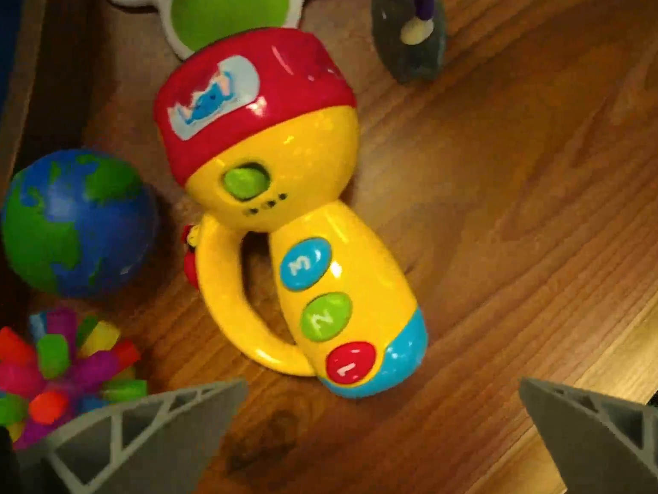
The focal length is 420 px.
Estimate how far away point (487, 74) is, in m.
0.21
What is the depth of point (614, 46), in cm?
22.1
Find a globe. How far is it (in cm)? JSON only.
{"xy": [80, 213], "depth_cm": 14.2}
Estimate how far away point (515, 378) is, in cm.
21.8
